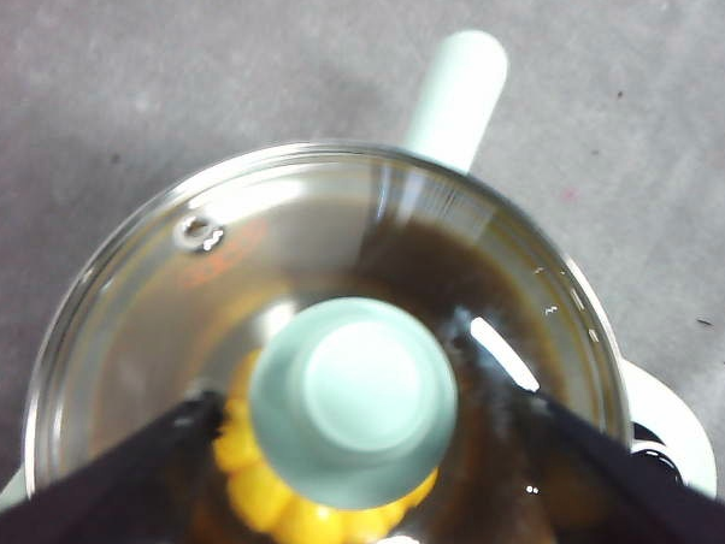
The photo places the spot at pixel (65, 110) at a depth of 12.6 inches.
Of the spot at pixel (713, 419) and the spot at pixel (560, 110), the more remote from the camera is the spot at pixel (560, 110).
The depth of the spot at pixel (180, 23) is 13.7 inches.
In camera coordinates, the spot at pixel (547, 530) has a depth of 6.1 inches.
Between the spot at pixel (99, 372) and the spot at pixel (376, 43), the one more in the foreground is the spot at pixel (99, 372).
